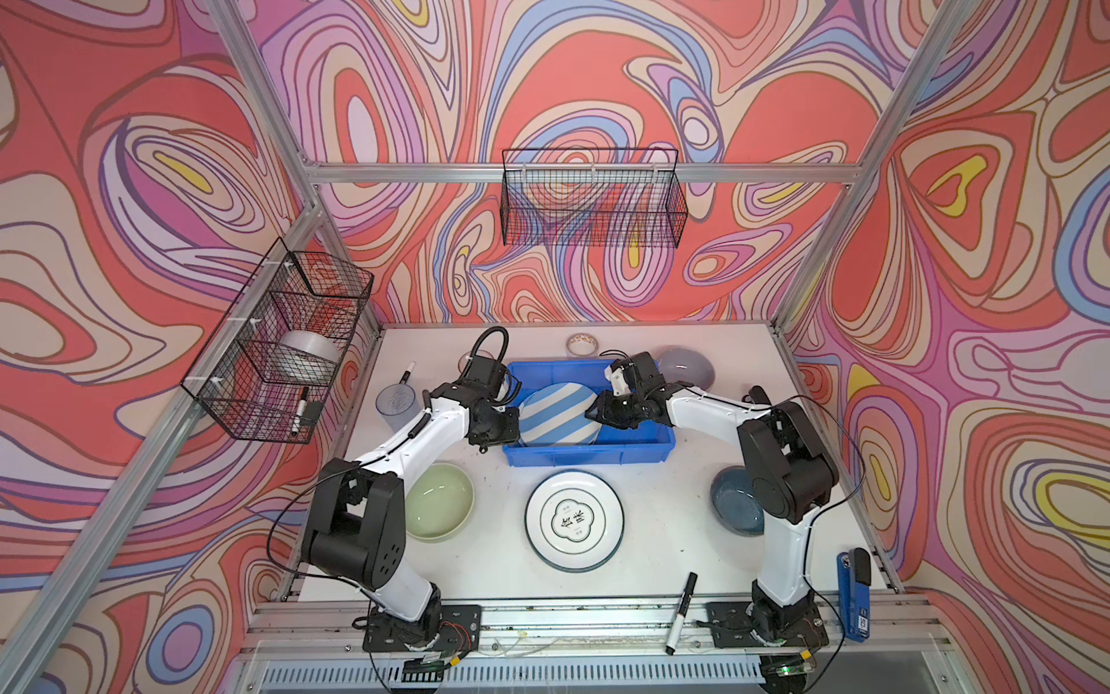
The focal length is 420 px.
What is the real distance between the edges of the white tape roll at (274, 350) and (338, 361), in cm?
9.9
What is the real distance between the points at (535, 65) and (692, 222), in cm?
49.7
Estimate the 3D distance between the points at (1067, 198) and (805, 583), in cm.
63.2
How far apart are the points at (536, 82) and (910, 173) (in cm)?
75.1
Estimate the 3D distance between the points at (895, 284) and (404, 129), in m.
1.05
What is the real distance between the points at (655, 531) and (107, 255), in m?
0.96
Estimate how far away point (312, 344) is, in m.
0.75
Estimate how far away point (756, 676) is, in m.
0.71
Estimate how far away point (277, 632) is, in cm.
75.2
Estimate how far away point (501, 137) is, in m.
0.90
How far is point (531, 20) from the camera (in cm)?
75.4
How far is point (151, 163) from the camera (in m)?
0.59
